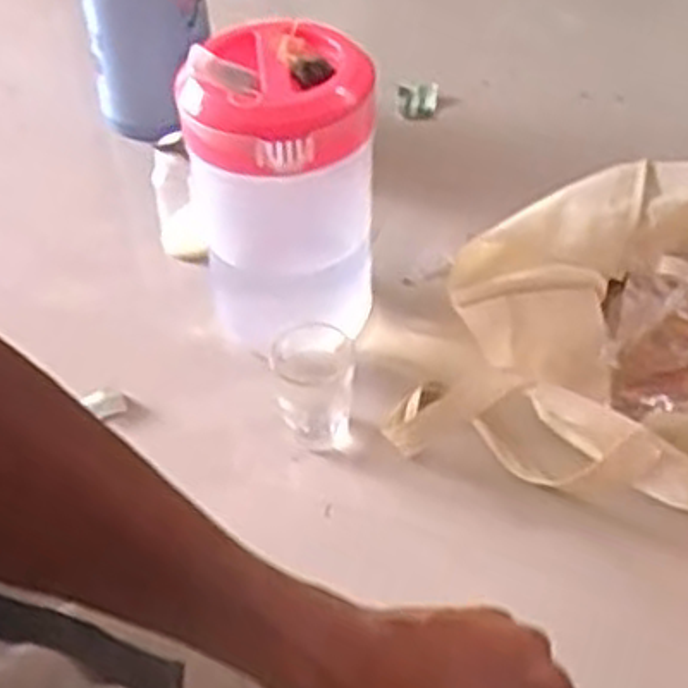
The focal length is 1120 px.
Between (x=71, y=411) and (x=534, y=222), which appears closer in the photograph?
(x=71, y=411)

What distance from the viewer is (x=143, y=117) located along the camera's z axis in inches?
46.84

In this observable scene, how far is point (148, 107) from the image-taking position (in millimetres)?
1184

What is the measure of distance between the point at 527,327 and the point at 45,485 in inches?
23.77

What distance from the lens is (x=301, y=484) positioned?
3.022ft

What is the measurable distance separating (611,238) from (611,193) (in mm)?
47

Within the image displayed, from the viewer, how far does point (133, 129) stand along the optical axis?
121.0 cm

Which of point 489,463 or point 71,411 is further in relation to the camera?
point 489,463

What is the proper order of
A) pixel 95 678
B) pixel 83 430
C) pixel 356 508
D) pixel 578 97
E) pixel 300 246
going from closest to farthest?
pixel 83 430
pixel 95 678
pixel 356 508
pixel 300 246
pixel 578 97

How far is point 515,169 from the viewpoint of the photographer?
1.188 m

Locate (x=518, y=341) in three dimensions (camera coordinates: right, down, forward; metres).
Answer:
(0.148, -0.002, 0.954)

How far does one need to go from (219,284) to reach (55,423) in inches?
23.43

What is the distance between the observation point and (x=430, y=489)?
895 millimetres

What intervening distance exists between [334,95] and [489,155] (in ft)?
1.354

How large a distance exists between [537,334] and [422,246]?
19.8 cm

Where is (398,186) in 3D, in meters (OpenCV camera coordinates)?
(0.058, -0.170, 1.205)

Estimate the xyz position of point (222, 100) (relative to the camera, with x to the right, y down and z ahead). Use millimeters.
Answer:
(-92, -185, 842)

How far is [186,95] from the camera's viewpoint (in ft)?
2.857

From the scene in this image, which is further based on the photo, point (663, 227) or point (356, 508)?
point (663, 227)

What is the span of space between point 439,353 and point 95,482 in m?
0.607

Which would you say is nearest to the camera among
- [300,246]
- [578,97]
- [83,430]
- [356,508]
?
[83,430]

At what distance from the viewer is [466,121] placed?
134.5cm

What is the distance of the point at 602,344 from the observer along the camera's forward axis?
96.4 centimetres
